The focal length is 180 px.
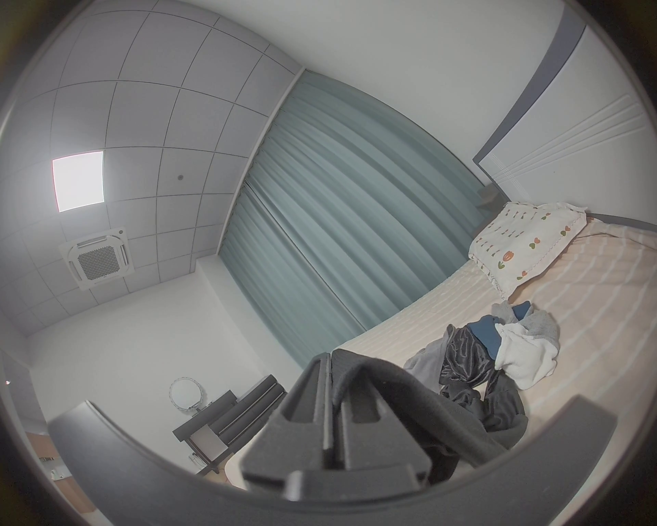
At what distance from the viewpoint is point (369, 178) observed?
57.36 inches

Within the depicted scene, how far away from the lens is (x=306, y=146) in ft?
5.498

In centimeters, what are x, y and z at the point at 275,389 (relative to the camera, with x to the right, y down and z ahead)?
(-79.9, 191.6, 228.0)

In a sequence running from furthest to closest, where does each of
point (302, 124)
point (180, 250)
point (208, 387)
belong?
1. point (180, 250)
2. point (208, 387)
3. point (302, 124)

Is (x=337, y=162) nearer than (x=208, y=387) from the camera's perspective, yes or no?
Yes

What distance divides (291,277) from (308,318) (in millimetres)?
586

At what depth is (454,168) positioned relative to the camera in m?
1.101

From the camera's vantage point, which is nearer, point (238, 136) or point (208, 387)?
point (238, 136)

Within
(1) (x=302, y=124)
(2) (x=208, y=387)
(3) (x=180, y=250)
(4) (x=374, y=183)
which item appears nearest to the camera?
(4) (x=374, y=183)

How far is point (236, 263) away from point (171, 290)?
135.8cm

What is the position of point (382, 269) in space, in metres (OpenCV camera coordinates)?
(0.504, 0.061, 1.600)

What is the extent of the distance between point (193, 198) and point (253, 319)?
208.3 centimetres

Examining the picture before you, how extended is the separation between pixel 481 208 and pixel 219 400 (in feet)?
11.604

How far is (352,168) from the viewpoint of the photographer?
4.943 ft

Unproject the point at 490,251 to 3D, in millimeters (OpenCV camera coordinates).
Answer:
(731, -50, 621)

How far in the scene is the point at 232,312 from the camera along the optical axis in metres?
2.664

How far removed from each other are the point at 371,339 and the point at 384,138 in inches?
65.07

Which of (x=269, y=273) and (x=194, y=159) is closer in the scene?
(x=194, y=159)

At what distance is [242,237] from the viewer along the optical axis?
2.601 m

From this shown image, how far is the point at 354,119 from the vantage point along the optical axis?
1.365 meters

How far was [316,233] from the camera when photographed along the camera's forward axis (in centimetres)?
187.0

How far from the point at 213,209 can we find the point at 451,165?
293.0 centimetres

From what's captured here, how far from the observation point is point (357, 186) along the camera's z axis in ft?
5.030
